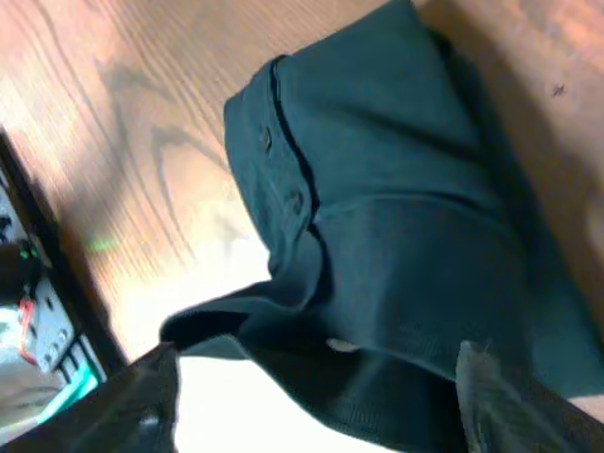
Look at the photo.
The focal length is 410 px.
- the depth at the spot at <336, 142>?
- 18.3 centimeters
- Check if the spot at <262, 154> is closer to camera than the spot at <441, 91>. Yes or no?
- no
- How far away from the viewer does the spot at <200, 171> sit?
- 32.0 centimeters
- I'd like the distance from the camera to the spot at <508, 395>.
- 7.0 centimeters
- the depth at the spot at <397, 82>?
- 18.2 centimeters
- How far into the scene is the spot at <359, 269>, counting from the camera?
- 15.9 centimeters
